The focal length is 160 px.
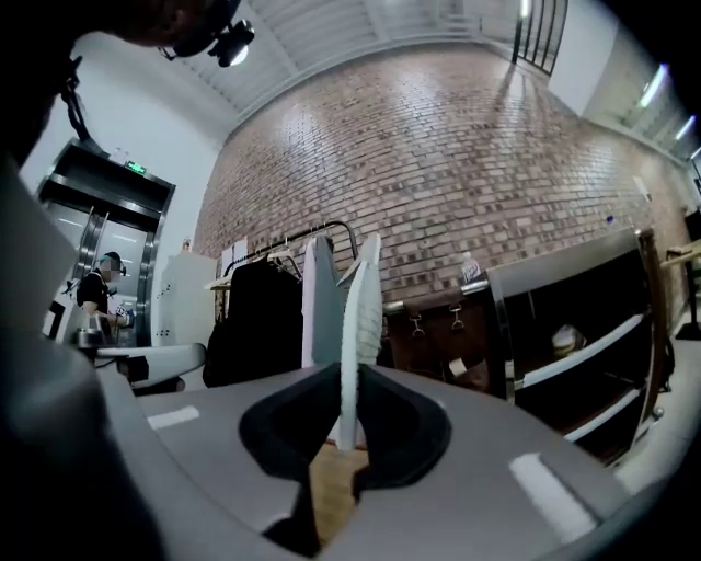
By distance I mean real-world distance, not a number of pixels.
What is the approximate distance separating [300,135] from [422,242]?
1.76 m

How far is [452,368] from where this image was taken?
0.32 metres

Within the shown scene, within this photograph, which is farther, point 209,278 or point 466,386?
point 209,278

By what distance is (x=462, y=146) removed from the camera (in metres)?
0.84

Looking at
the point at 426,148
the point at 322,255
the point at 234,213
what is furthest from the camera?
the point at 234,213

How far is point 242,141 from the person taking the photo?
6.599 ft

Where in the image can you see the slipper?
[358,319]

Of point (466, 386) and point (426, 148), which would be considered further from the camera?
point (426, 148)

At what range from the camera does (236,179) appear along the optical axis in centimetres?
172.3

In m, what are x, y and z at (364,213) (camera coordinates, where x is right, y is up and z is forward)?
(0.075, 0.417, 1.001)

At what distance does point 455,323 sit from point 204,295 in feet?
6.22

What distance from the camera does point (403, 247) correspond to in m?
0.88

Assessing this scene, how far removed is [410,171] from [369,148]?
41.4cm

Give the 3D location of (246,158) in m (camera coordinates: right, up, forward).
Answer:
(-1.450, 1.668, 1.754)

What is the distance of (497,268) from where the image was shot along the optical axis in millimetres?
327

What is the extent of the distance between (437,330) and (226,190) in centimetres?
272.8

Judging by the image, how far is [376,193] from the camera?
3.268ft

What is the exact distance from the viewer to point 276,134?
1626mm
